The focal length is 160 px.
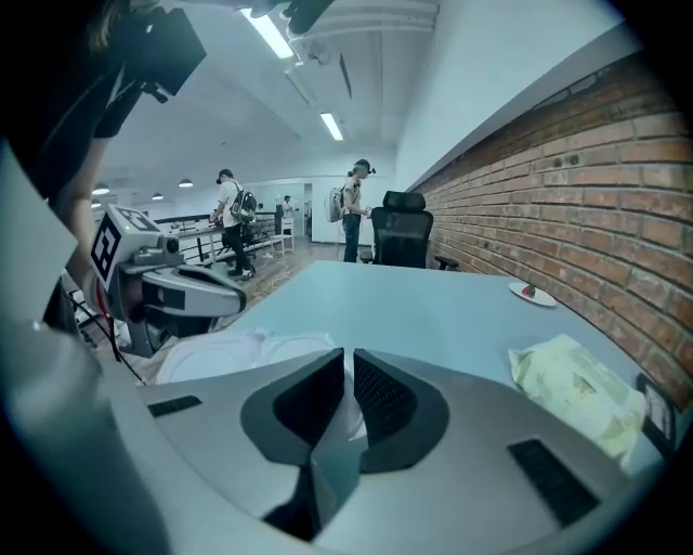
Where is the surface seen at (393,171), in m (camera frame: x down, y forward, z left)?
(-2.441, 3.539, -1.074)

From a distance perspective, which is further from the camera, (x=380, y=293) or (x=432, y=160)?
(x=432, y=160)

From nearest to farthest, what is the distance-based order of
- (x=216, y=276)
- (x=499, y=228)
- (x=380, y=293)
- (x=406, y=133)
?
1. (x=216, y=276)
2. (x=380, y=293)
3. (x=499, y=228)
4. (x=406, y=133)

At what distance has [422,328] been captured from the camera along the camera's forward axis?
0.231 m

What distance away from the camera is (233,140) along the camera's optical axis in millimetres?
3243

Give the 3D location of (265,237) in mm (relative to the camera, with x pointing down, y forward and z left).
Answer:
(-887, 3869, 2115)

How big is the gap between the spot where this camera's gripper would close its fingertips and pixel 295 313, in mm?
179

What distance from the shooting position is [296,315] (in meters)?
0.259

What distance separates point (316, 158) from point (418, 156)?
10.538 ft

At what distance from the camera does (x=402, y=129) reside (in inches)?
95.36

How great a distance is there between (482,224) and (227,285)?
1061 millimetres

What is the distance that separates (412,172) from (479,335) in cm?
228.7

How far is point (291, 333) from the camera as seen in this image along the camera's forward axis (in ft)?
0.713

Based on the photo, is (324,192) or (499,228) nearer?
(499,228)

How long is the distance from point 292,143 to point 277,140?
0.488m

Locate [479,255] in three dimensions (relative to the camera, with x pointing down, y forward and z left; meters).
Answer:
(-0.096, 0.760, -0.711)

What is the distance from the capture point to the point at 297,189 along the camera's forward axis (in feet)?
13.989

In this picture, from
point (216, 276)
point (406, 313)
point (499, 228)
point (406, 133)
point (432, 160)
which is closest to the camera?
point (216, 276)

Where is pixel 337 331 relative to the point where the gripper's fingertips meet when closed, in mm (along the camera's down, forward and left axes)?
(31, 122, 10)

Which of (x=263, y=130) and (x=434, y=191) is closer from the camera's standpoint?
(x=434, y=191)

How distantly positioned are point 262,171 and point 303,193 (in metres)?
1.411

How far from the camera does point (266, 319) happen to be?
0.797ft

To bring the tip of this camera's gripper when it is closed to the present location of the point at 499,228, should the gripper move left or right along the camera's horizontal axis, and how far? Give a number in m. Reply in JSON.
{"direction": "right", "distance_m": 0.708}

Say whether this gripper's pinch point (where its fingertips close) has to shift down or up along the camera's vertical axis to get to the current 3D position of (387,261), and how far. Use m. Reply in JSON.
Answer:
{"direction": "up", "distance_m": 0.142}

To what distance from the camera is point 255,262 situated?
2.902 metres

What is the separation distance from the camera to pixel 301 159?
12.489ft

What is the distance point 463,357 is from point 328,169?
4.644 m
